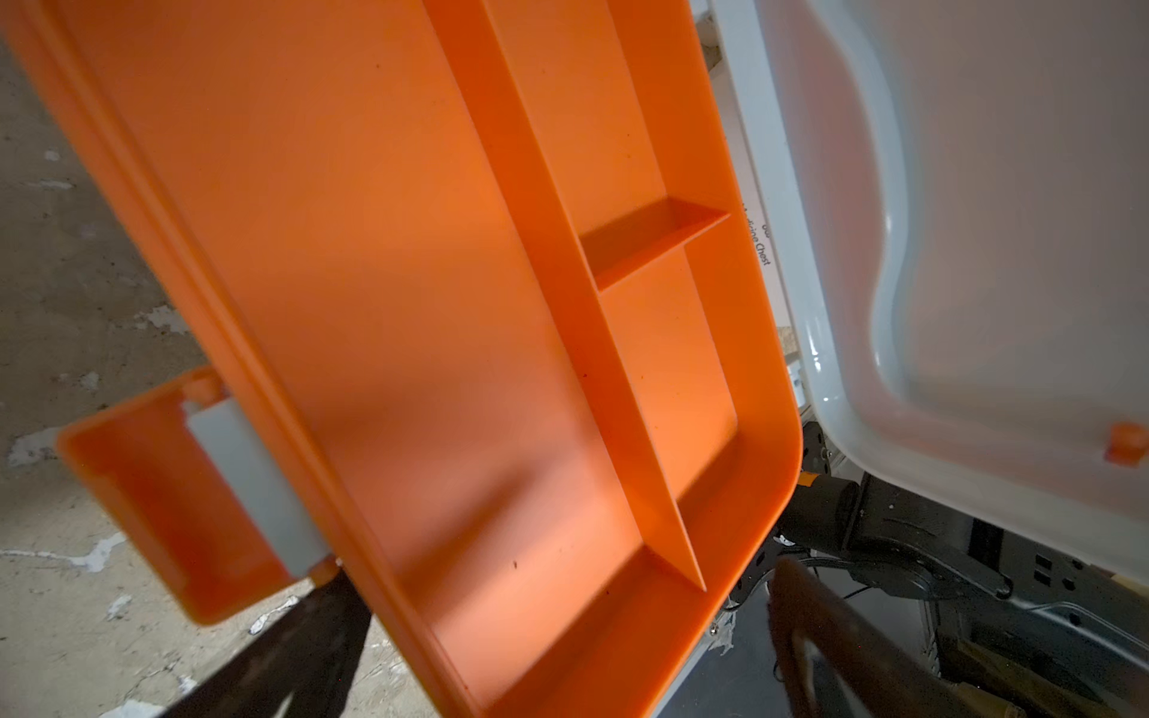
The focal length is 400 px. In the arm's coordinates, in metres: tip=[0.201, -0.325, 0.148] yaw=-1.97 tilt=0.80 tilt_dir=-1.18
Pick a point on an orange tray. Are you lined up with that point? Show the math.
Orange tray: pixel (425, 200)
Spot straight below the gripper: (513, 542)
Offset right in the image ≈ -0.031 m
Offset up in the image ≈ 0.084 m
Image right, in the arm's axes = (cos(yaw), sin(yaw)) = (cos(-1.97), sin(-1.97)) = (-0.389, -0.921)
Image up, in the arm's axes = (-sin(yaw), cos(yaw)) = (0.921, -0.389)
Move = offset right × image right + offset up × image up = -0.031 × (-0.389, -0.921) + 0.084 × (0.921, -0.389) = (0.089, -0.004) m
Goal = tip + move = (0.201, -0.325) + (0.089, -0.004) = (0.290, -0.329) m
Length of the move = √(0.089² + (-0.004)²) = 0.089 m
Lined up (within 0.02 m)? 0.089 ≥ 0.02, so no
